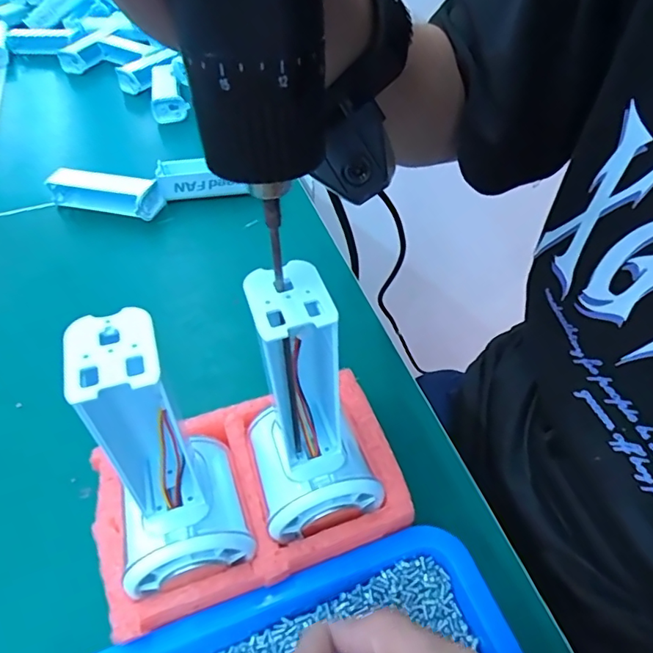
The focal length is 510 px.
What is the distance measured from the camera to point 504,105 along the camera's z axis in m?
0.27

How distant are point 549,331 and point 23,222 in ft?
1.52

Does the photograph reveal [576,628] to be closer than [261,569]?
No

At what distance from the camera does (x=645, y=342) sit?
245 millimetres

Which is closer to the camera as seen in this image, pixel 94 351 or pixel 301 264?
pixel 94 351

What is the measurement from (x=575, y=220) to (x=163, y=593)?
265 mm

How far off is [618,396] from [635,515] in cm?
6.4

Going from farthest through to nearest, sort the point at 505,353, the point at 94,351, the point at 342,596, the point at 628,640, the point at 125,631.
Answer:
the point at 505,353, the point at 628,640, the point at 342,596, the point at 125,631, the point at 94,351

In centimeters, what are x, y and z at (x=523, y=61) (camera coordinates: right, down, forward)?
(9.8, -13.1, 25.2)

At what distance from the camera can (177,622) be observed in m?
0.23

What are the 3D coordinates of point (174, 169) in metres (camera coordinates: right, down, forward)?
(-0.143, -0.147, 0.477)

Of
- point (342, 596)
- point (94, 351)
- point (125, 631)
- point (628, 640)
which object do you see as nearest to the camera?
point (94, 351)

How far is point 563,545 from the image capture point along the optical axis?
0.974ft

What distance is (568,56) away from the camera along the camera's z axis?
0.24m

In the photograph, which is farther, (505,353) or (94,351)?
(505,353)

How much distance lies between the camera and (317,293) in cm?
16.7

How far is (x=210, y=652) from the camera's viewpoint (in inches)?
9.11

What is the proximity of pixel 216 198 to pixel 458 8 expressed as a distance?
0.28 metres

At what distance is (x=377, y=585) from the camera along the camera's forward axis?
0.24 metres

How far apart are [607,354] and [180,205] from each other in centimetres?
38.6

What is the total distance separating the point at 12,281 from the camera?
412 millimetres

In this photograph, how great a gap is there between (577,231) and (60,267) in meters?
0.40

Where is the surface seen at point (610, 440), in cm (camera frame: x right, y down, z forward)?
(15.2, 6.1, 27.1)
